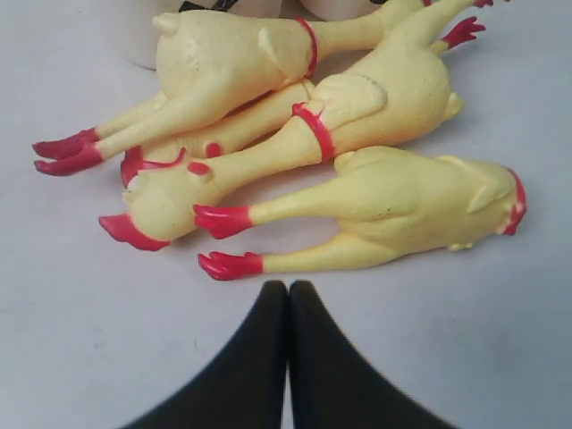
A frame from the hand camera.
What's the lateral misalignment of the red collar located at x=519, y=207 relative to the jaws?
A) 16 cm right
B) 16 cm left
A
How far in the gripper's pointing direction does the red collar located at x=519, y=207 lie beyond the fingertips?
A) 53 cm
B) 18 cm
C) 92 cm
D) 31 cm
B
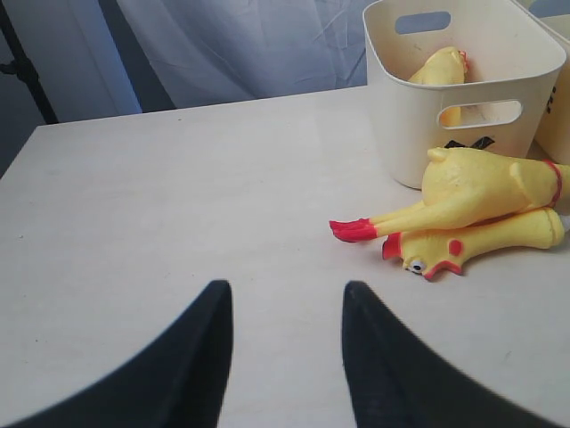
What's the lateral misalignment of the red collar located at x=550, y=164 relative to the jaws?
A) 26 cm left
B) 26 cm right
B
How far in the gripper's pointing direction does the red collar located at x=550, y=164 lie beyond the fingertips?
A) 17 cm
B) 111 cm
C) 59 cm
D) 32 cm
D
